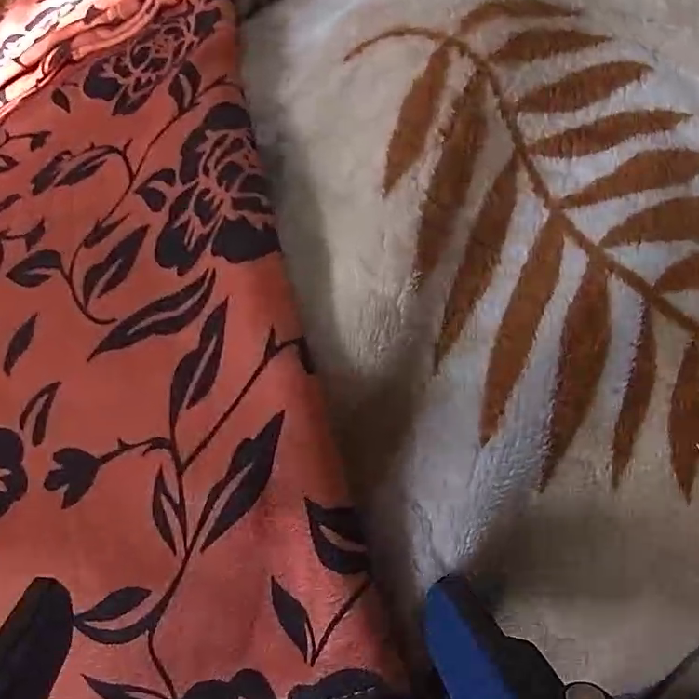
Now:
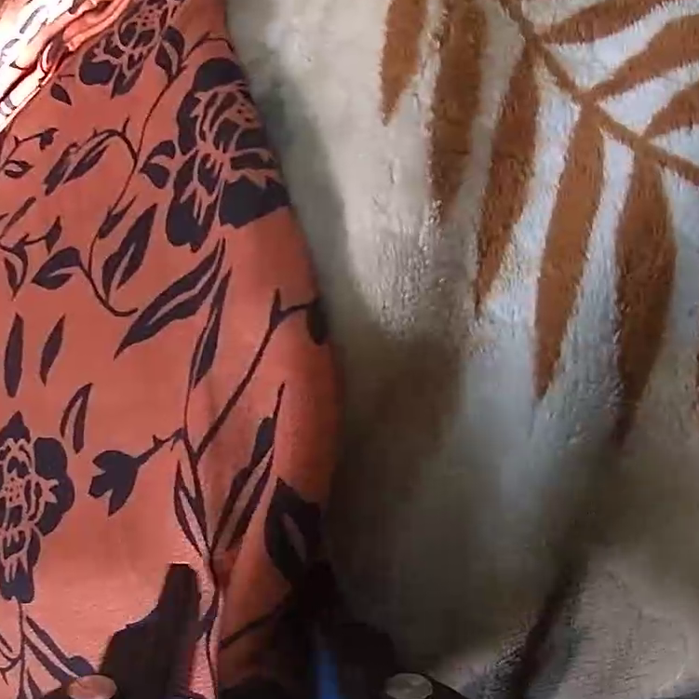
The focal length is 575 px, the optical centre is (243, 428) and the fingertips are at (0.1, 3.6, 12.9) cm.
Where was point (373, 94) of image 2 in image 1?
[378, 170]
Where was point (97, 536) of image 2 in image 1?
[48, 528]
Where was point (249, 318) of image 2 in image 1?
[247, 346]
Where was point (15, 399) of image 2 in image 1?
out of view
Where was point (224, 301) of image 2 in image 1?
[224, 326]
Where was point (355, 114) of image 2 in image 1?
[357, 183]
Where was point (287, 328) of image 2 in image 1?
[282, 359]
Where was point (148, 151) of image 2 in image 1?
[147, 174]
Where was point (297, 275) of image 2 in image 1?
[287, 315]
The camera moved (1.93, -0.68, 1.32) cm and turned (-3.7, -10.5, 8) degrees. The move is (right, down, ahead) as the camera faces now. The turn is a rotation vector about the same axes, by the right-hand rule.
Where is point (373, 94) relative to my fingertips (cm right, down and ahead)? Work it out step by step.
Same point in image 1: (378, 170)
Lens distortion: too large to triangulate
Depth ≈ 11.2 cm
Right of the camera ≈ 3.0 cm
Down from the camera ≈ -7.6 cm
From the fingertips = (right, down, depth) − fingertips = (3.0, -7.6, 11.2) − (0.1, 3.6, 12.9) = (2.9, -11.2, -1.7) cm
Would the fingertips close on that exact spot? no
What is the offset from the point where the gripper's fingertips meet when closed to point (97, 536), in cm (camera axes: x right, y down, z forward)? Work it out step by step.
Same point in image 1: (48, 528)
Lens distortion: small
With the camera's turn undone = (48, 528) rotated by (3.7, 10.5, -8) degrees = (173, 504)
Parallax in x = 173 − 97 = 76 px
Pixels from centre = 173 − 243 = -70 px
Depth = (focal length × move right − pixels from centre × move ahead) / parallax = (575 × 1.93 − (-70) × 1.32) / 76 = (1109.75 − (-92.4)) / 76 = 1202.15 / 76 = 15.8 cm
Right of the camera ≈ -4.2 cm
Down from the camera ≈ 3.1 cm
From the fingertips = (right, down, depth) − fingertips = (-4.2, 3.1, 15.8) − (0.1, 3.6, 12.9) = (-4.3, -0.5, 2.9) cm
Would the fingertips close on that exact spot? no
